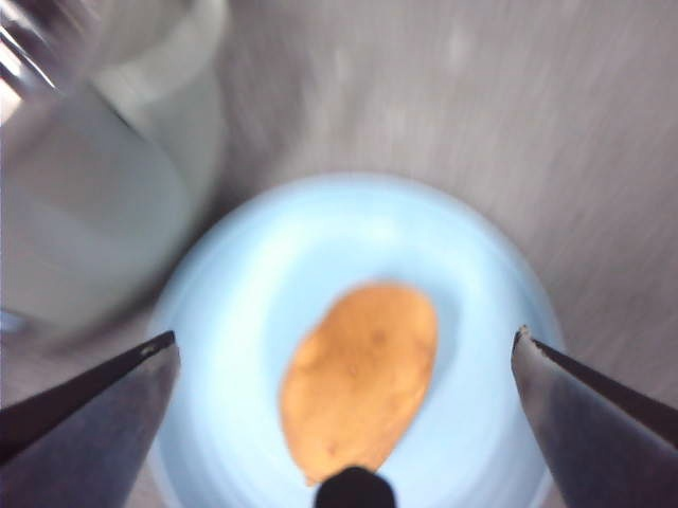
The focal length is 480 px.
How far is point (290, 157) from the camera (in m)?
0.300
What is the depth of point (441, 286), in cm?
25.9
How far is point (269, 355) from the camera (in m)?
0.253
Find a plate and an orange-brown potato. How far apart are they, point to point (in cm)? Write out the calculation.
Plate: at (265, 275), depth ≈ 26.6 cm
Orange-brown potato: at (358, 375), depth ≈ 19.4 cm
Gap in the image plane ≈ 6.2 cm
Depth gap = 26.6 - 19.4 = 7.2 cm
Distance = sqrt(gap in the image plane^2 + depth gap^2) = sqrt(6.2^2 + 7.2^2) = 9.5 cm
